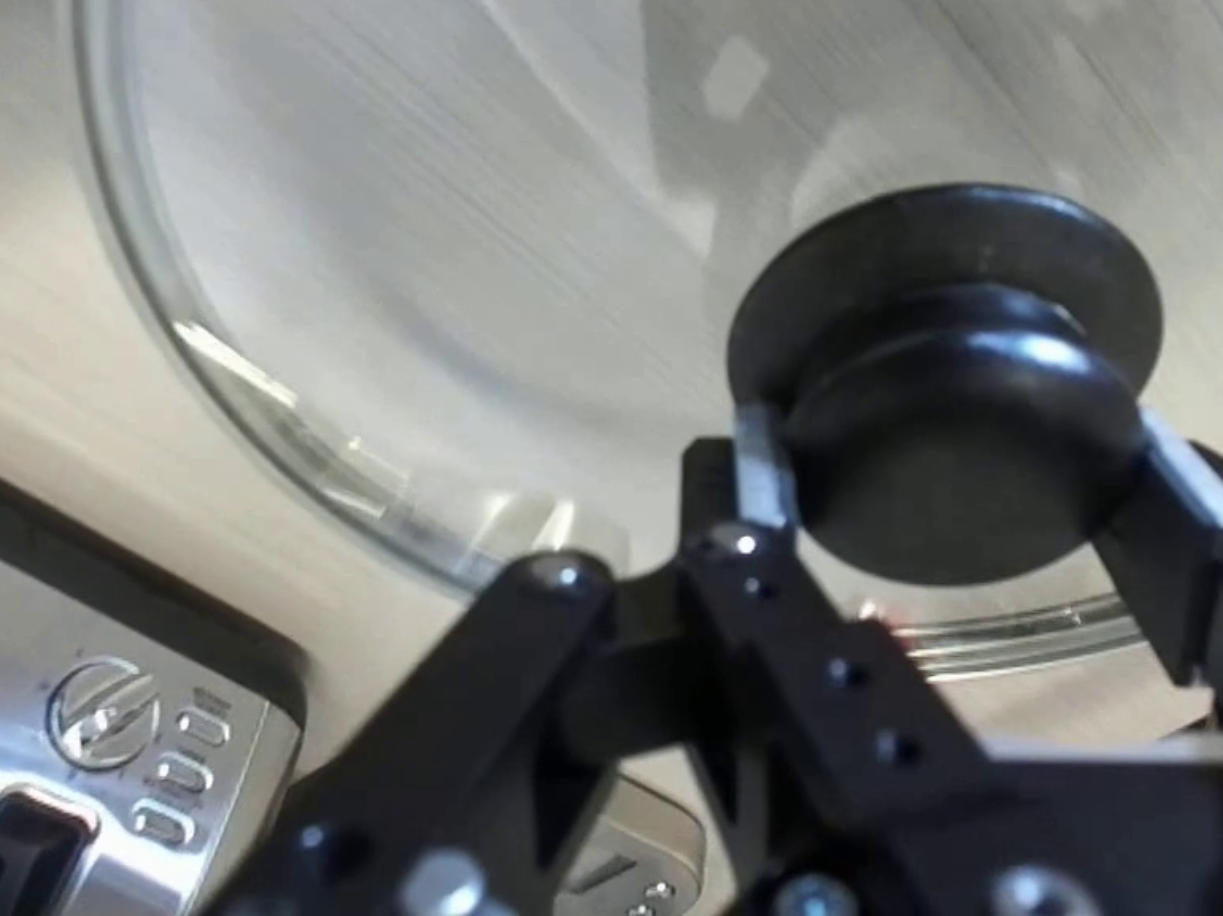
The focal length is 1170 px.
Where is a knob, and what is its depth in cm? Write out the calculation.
Pixel: (105, 699)
Opposite edges: (104, 659), (104, 769)
Span in the image = 769 − 659 = 110 px
Actual span ≈ 3.8 cm
Depth = focal length × actual span ÷ span in the image = 1170 × 3.8 ÷ 110 = 40.4 cm
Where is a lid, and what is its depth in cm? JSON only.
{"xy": [528, 29], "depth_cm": 25.8}
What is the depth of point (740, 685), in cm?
10.6
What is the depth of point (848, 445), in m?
0.150
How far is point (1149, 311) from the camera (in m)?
0.163
